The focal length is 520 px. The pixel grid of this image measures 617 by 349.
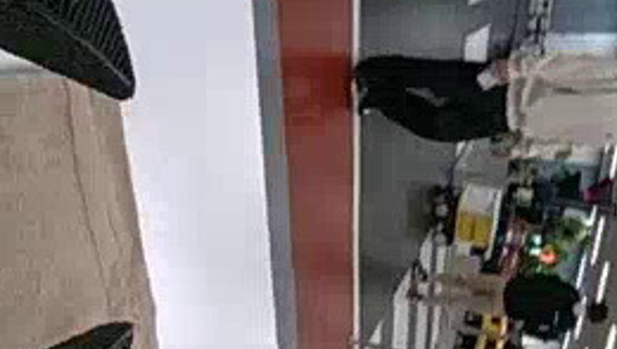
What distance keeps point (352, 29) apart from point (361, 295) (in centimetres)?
187.5

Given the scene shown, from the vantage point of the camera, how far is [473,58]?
270.01 inches

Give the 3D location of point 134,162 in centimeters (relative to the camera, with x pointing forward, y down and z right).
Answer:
(36.8, -0.8, -12.2)

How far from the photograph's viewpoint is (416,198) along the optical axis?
16.174 feet

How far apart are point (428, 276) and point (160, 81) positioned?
5731 mm

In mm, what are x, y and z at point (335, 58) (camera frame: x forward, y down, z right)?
(2765, -612, 147)

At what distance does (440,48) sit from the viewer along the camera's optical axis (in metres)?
4.995

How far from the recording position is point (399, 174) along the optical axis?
167.99 inches

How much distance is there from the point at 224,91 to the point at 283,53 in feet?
6.043

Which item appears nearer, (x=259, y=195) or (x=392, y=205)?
(x=259, y=195)

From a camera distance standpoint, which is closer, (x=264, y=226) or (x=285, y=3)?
(x=264, y=226)

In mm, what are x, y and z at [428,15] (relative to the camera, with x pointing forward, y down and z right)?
(4445, -1354, 1028)

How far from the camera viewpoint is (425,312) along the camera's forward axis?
238.35 inches

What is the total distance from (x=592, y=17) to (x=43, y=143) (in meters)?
14.147

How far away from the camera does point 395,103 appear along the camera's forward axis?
3.281 metres

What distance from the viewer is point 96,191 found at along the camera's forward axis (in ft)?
1.092

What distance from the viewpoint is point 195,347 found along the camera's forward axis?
0.454 m

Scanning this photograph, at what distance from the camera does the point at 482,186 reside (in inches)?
228.72

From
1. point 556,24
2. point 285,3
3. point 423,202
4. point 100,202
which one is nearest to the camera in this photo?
point 100,202

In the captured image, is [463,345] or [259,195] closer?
[259,195]

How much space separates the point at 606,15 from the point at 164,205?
14045mm

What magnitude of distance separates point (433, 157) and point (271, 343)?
500.1cm

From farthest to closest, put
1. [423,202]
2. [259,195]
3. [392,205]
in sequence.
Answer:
[423,202]
[392,205]
[259,195]
